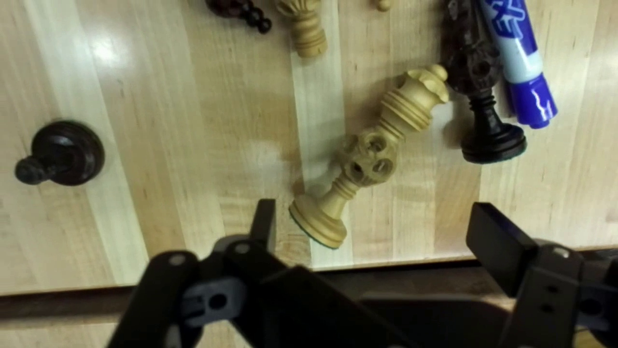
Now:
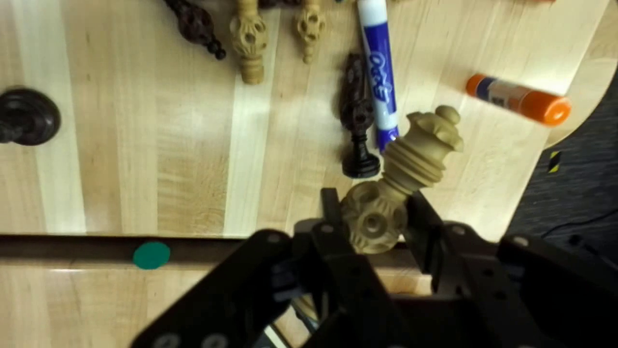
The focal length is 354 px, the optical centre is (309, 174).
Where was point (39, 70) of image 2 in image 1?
[72, 96]
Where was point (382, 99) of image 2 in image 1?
[511, 35]
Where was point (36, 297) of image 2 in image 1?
out of view
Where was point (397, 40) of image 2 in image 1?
out of view
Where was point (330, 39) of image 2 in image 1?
out of view
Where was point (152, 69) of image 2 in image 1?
[189, 67]
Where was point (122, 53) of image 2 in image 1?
[152, 55]
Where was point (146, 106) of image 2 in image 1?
[190, 115]
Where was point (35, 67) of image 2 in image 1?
[66, 94]
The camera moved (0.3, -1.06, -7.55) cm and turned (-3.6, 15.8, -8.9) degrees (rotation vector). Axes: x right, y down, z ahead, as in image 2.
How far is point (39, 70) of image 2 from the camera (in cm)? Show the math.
In image 1: (72, 96)
Lens distortion: small
Corrected for the turn = (72, 96) rotated by (3.6, -15.8, 8.9) degrees = (-91, -9)
Shift in x = -91 − 39 = -130 px
Pixels from centre = -91 − 309 = -400 px
Depth = (focal length × move right − pixels from centre × move ahead) / shift = (354 × 0.3 − (-400) × (-7.55)) / (-130) = (106.2 − 3020) / (-130) = -2913.8 / (-130) = 22.4 cm
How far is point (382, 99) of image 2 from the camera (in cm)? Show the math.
In image 1: (511, 35)
Lens distortion: small
Corrected for the turn = (511, 35) rotated by (3.6, -15.8, 8.9) degrees = (418, 49)
Shift in y = 49 − 99 = -50 px
Pixels from centre = 49 − 174 = -125 px
Depth = (focal length × move down − pixels from centre × move ahead) / shift = (354 × (-1.06) − (-125) × (-7.55)) / (-50) = (-375.24 − 943.75) / (-50) = -1318.99 / (-50) = 26.4 cm
